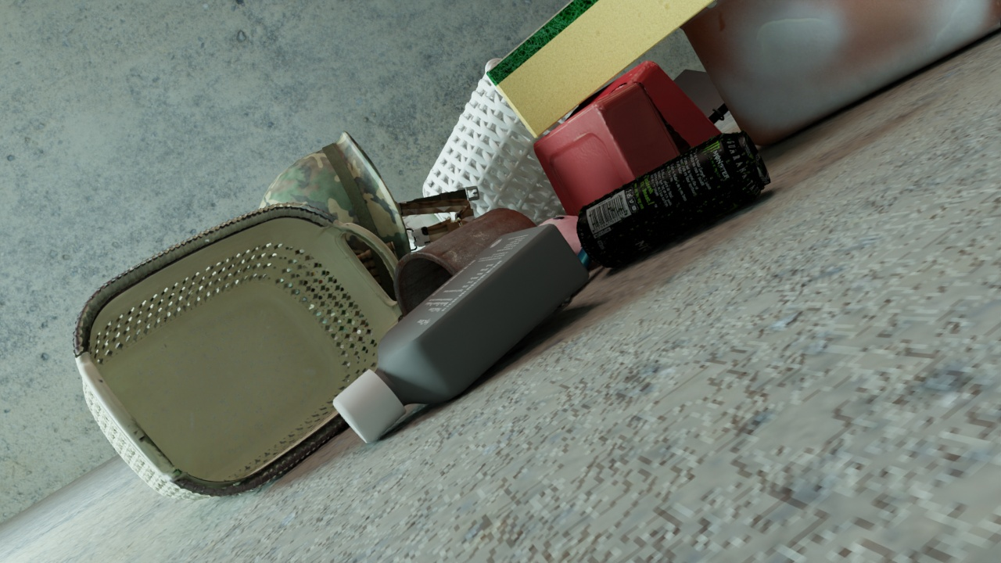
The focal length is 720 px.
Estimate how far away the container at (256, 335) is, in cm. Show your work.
Edges: (89, 410), (394, 257)
Physical size: about 27.3 cm
Size in the image = sqrt((394 - 89)^2 + (410 - 257)^2) = 341 px
Depth = focal length * physical size / size in the image = 720 * 27.3 / 341 = 57.6 cm
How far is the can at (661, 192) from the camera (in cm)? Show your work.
Edges: (581, 246), (760, 155)
Physical size: about 14.7 cm
Size in the image = sqrt((760 - 581)^2 + (246 - 155)^2) = 201 px
Depth = focal length * physical size / size in the image = 720 * 14.7 / 201 = 52.7 cm
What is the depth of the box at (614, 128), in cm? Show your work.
Edges: (546, 176), (687, 95)
Physical size: about 14.9 cm
Size in the image = sqrt((687 - 546)^2 + (176 - 95)^2) = 163 px
Depth = focal length * physical size / size in the image = 720 * 14.9 / 163 = 65.8 cm
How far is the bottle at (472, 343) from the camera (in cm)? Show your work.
Edges: (349, 425), (569, 243)
Physical size: about 18.6 cm
Size in the image = sqrt((569 - 349)^2 + (425 - 243)^2) = 286 px
Depth = focal length * physical size / size in the image = 720 * 18.6 / 286 = 46.8 cm
